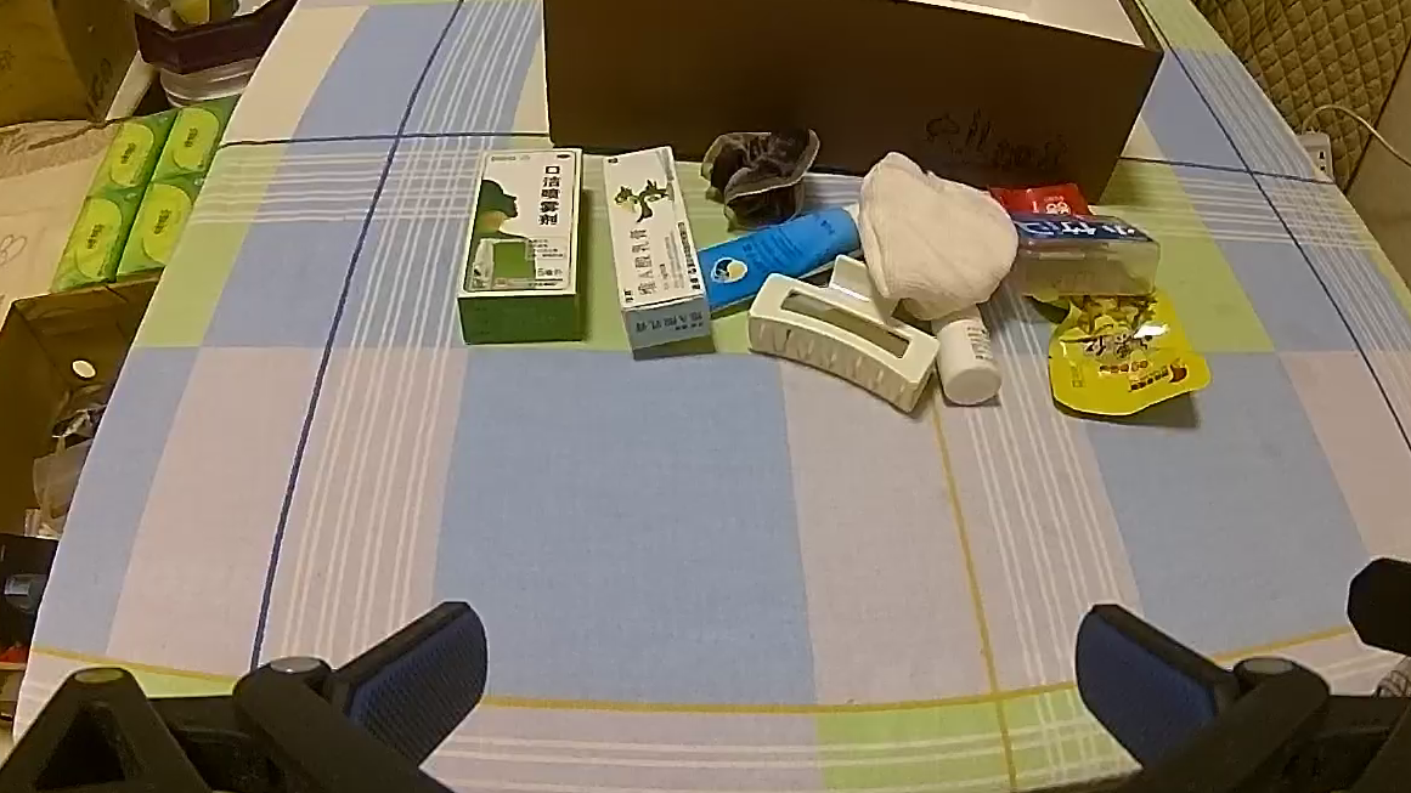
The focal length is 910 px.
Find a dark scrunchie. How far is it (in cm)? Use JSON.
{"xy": [761, 171], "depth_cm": 46.2}
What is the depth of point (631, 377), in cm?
41.3
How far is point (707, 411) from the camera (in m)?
0.41
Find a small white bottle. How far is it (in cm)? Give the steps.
Pixel: (965, 357)
Edges: (956, 320), (977, 406)
Apparent size = √((977 − 956)² + (406 − 320)²) = 89 px
Actual size ≈ 4.2 cm
Distance = focal length × actual size ÷ apparent size = 910 × 4.2 ÷ 89 = 42.9 cm
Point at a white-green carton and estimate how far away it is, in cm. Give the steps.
Pixel: (658, 254)
Edges: (613, 257), (692, 241)
Apparent size = √((692 − 613)² + (257 − 241)²) = 81 px
Actual size ≈ 3.8 cm
Distance = focal length × actual size ÷ apparent size = 910 × 3.8 ÷ 81 = 42.7 cm
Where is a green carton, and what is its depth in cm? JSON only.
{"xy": [524, 248], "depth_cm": 41.6}
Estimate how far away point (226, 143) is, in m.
0.49
